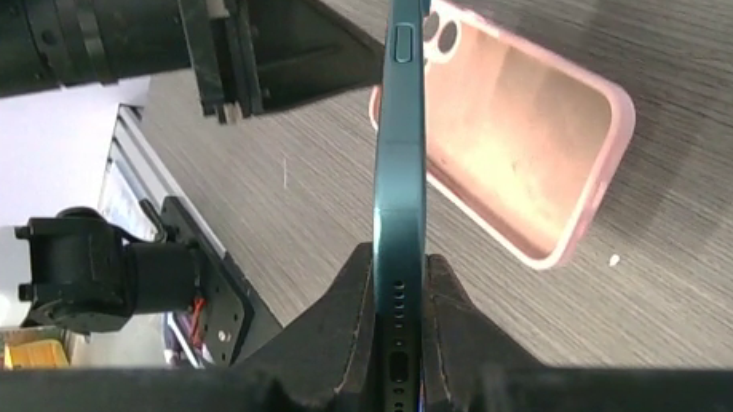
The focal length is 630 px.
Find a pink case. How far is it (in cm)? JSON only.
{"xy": [529, 130], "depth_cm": 25.3}
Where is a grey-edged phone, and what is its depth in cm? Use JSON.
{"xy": [398, 277], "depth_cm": 9.5}
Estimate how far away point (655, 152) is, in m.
0.260
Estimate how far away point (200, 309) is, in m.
0.552
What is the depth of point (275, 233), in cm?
48.5
